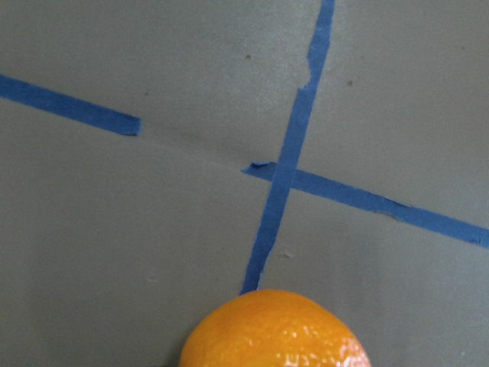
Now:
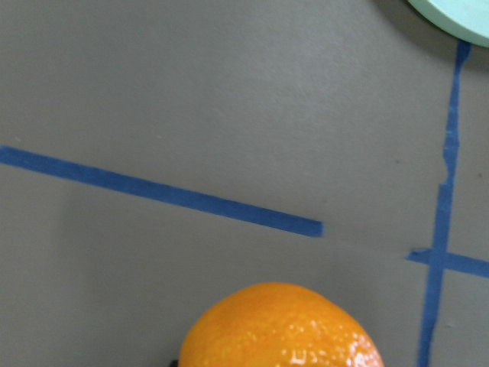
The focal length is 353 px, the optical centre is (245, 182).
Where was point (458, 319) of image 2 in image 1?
[300, 249]
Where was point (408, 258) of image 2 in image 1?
[246, 171]
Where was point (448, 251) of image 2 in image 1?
[297, 167]
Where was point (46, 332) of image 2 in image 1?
out of view
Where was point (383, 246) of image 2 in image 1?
[217, 155]
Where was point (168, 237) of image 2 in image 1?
out of view
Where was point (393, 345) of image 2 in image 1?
[215, 272]
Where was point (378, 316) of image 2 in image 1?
[200, 236]
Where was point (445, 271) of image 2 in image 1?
[292, 190]
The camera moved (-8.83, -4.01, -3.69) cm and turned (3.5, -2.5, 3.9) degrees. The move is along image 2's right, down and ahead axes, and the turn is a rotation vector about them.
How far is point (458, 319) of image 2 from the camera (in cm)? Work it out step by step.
Same point in image 1: (300, 249)
Lens distortion: small
Corrected for the turn = (300, 249) rotated by (-3.5, 2.5, -3.9) degrees = (322, 268)
Disparity in x = 322 - 458 = -136 px
Pixels from centre = 322 - 245 = 77 px
Depth = (focal length * move right - pixels from centre * move ahead) / disparity = (353 * (-8.83) - 77 * (-3.69)) / (-136) = (-3116.99 - (-284.13)) / (-136) = -2832.86 / (-136) = 20.8 cm
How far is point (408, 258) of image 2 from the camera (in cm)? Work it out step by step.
Same point in image 1: (246, 171)
Lens distortion: small
Corrected for the turn = (246, 171) rotated by (-3.5, 2.5, -3.9) degrees = (261, 192)
Disparity in x = 261 - 408 = -147 px
Pixels from centre = 261 - 245 = 16 px
Depth = (focal length * move right - pixels from centre * move ahead) / disparity = (353 * (-8.83) - 16 * (-3.69)) / (-147) = (-3116.99 - (-59.04)) / (-147) = -3057.95 / (-147) = 20.8 cm
